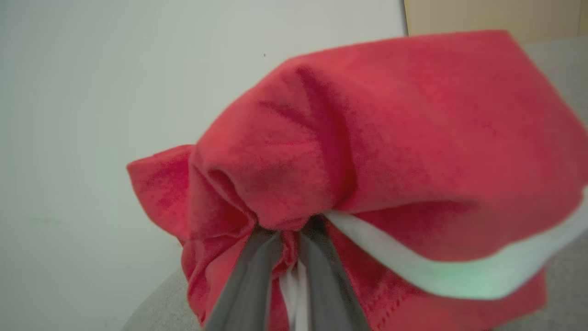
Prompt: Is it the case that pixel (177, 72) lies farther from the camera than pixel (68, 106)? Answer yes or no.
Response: yes

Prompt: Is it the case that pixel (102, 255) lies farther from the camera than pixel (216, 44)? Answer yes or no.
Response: no

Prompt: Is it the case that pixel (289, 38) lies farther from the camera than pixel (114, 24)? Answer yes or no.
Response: yes

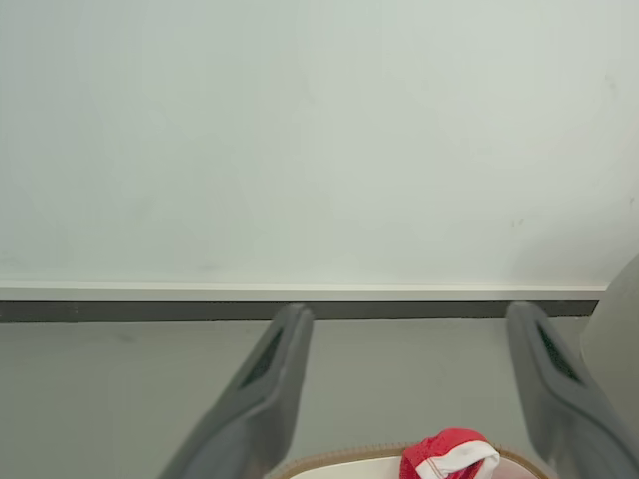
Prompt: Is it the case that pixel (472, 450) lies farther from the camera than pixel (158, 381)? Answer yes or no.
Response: no

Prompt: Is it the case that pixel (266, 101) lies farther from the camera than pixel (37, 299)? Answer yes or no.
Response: no

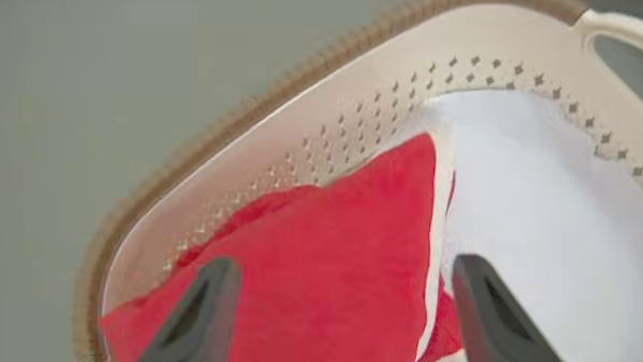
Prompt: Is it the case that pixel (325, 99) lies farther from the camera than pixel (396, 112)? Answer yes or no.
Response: no

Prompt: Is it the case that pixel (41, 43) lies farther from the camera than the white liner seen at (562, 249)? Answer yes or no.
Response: yes

